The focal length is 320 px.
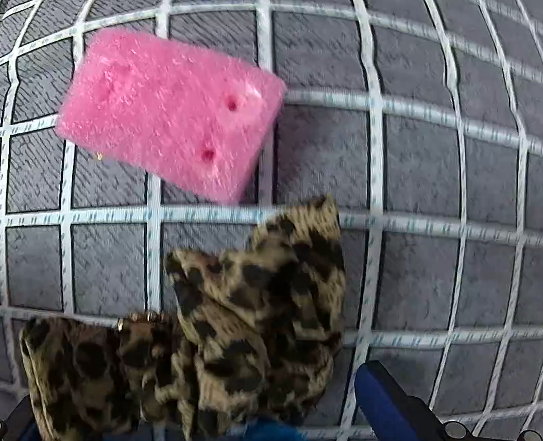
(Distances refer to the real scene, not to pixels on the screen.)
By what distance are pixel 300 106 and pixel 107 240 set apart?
0.086m

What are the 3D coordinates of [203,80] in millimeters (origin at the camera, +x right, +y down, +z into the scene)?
(-19, -43, 88)

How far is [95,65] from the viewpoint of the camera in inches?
3.48

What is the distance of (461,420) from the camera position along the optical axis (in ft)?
0.363

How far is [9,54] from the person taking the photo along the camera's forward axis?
0.347 ft

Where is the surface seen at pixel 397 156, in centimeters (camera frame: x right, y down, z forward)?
(4.7, -2.5, 11.1)

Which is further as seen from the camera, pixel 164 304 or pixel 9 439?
pixel 164 304

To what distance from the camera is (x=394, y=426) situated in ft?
0.238

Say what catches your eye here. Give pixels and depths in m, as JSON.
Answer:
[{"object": "leopard-print cloth", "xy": [213, 330], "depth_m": 0.068}]

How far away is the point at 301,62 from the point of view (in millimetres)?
110

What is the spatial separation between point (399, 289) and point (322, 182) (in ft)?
0.158

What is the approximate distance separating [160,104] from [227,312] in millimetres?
64

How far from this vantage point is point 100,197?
0.354 feet

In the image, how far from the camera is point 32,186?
0.107 meters

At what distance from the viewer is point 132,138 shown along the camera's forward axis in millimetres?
90

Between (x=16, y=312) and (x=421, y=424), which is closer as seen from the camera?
(x=421, y=424)

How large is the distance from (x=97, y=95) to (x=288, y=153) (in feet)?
0.223

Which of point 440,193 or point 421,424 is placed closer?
point 421,424
